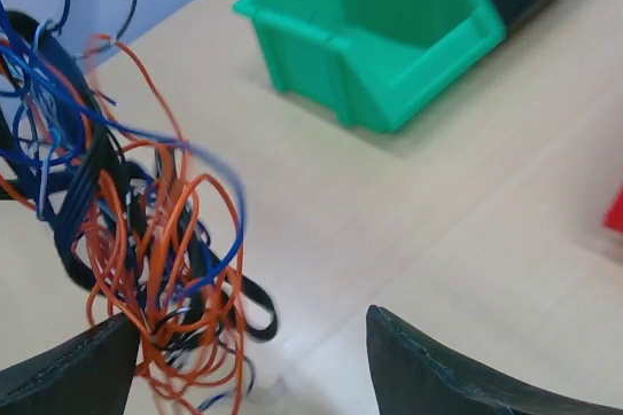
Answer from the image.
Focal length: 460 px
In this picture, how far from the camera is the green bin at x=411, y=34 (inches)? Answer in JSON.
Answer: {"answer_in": 15.4}
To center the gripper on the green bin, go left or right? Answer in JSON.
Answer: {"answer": "right"}
